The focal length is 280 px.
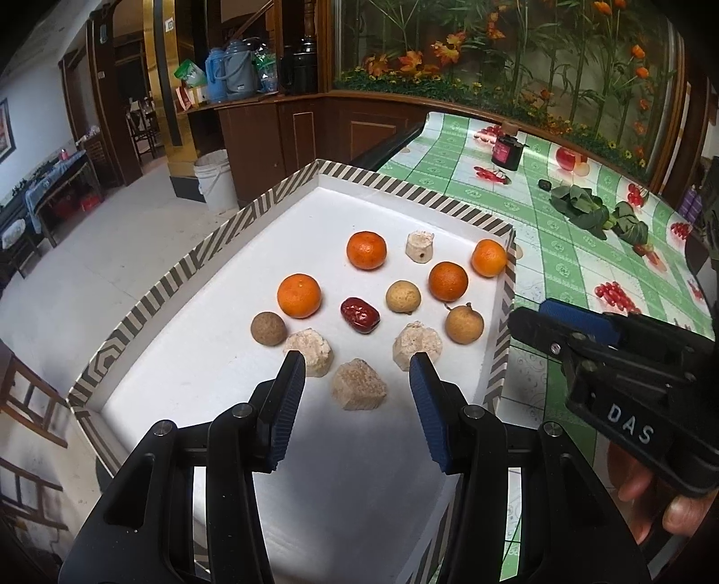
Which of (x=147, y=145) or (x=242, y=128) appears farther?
(x=147, y=145)

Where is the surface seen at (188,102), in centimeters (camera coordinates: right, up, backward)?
(-105.7, 120.4, -118.6)

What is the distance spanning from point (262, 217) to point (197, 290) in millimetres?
90

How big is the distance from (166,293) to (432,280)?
0.640ft

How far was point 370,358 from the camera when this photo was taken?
6.93 inches

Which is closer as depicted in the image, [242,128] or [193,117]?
[242,128]

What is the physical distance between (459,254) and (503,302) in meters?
0.074

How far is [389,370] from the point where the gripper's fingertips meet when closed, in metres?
0.048

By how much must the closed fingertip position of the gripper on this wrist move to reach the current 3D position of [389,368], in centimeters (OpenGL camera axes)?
(2.1, -1.3, -4.1)

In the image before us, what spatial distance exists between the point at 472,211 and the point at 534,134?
1.120 meters

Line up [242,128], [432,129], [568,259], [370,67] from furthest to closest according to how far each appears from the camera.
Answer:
[242,128], [370,67], [432,129], [568,259]

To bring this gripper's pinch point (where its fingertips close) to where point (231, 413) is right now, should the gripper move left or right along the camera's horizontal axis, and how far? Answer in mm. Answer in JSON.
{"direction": "left", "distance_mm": 38}

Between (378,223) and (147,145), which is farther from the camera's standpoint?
(147,145)

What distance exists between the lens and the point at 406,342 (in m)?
0.166

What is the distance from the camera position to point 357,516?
11.2cm

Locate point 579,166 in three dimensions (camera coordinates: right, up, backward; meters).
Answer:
(0.496, 0.283, -0.417)

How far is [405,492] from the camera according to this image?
0.121 m

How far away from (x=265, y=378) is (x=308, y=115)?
1.393 metres

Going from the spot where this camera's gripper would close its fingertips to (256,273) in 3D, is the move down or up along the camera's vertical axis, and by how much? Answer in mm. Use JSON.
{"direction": "up", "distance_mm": 51}

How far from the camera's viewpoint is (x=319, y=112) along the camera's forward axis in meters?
1.175

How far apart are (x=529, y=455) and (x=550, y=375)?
5.80 inches

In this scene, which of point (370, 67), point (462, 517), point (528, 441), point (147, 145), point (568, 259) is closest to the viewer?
point (462, 517)

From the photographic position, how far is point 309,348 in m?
0.161

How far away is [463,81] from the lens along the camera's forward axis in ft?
3.032

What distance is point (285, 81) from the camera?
105.2 cm

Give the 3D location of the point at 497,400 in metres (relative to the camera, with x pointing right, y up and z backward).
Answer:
(0.075, -0.057, -0.126)

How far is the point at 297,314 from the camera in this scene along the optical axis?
181mm
